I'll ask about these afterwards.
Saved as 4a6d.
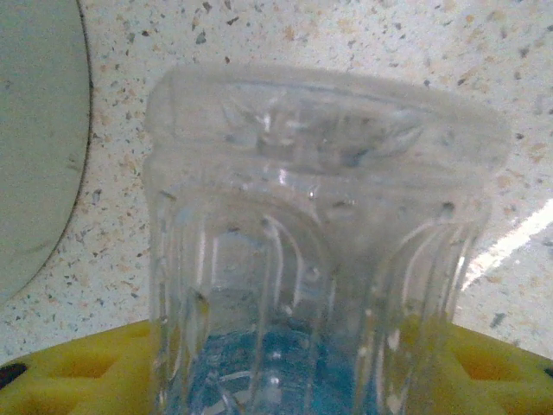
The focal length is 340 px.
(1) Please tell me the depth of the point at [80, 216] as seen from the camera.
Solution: Roughly 13.2 cm.
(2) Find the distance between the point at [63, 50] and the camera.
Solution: Roughly 10.6 cm.
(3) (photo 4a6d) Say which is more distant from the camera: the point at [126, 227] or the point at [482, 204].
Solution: The point at [126, 227].
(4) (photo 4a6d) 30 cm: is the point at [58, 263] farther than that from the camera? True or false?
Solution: False.
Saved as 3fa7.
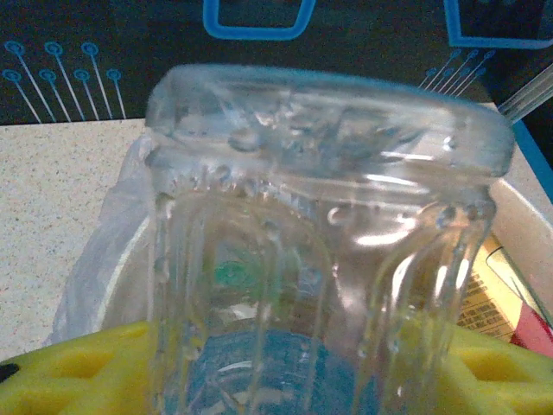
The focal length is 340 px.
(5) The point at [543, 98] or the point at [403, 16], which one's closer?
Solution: The point at [403, 16].
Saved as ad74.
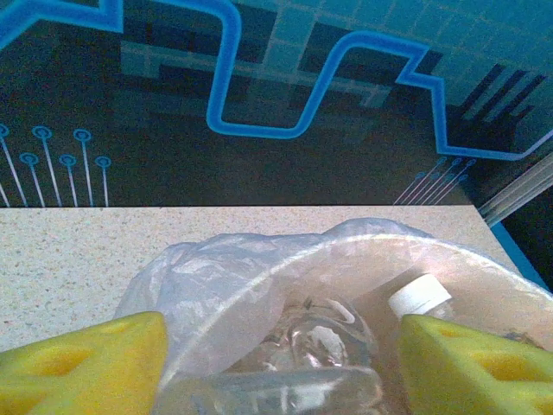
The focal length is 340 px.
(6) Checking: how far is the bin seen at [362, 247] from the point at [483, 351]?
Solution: Roughly 8.7 cm.
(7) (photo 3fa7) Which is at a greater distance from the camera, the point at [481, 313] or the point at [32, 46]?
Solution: The point at [32, 46].
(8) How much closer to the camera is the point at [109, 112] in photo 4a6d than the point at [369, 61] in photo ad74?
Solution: 25.5 cm.
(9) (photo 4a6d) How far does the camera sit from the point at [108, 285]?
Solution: Roughly 13.5 cm.
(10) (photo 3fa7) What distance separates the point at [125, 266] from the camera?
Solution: Roughly 13.9 cm.
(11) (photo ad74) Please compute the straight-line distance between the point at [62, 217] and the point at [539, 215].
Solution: Roughly 85.2 cm.
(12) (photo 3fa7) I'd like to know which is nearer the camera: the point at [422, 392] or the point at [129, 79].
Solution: The point at [422, 392].
